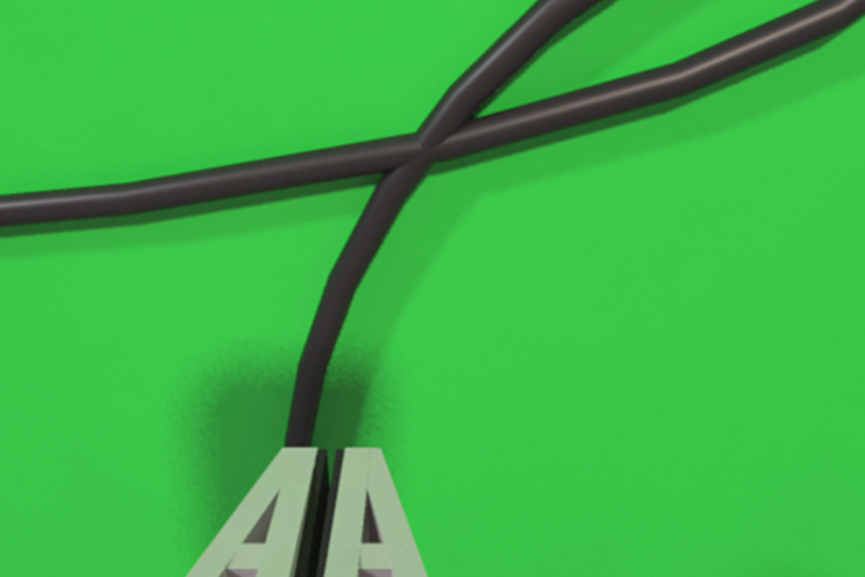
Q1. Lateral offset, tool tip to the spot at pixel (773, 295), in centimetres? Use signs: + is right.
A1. 7.3

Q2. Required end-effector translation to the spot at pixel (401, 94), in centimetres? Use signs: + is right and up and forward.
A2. (0.7, 3.0, 5.2)

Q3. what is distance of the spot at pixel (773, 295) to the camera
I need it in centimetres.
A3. 13.1

